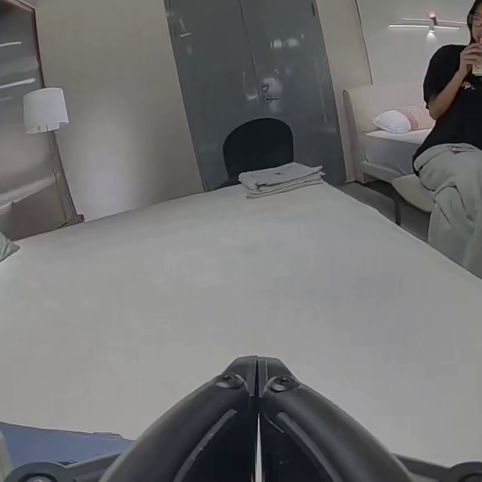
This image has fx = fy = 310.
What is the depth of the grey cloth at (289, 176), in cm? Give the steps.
True size ≈ 29.8 cm
Edges: (244, 186), (321, 170)
Apparent size = √((321 - 244)² + (186 - 170)²) = 79 px
Distance from the camera = focal length × true size / apparent size = 310 × 29.8 / 79 = 116.9 cm
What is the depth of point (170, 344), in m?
0.430
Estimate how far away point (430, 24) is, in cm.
269.7
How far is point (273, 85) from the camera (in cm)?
277.6
